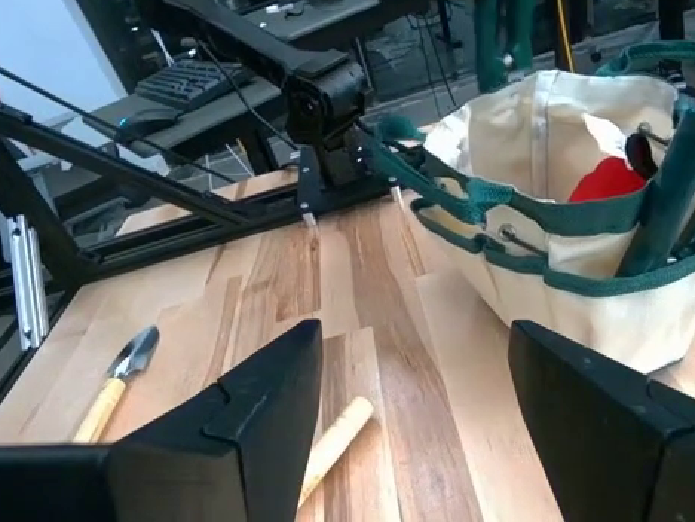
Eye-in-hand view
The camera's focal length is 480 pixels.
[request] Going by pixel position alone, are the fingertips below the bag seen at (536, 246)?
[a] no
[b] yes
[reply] b
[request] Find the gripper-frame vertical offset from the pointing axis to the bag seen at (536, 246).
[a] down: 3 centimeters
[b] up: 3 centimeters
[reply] a
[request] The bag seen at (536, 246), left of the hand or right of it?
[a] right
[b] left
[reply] a
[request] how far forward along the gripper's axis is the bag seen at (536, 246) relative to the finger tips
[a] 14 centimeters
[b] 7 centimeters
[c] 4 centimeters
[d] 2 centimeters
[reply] a
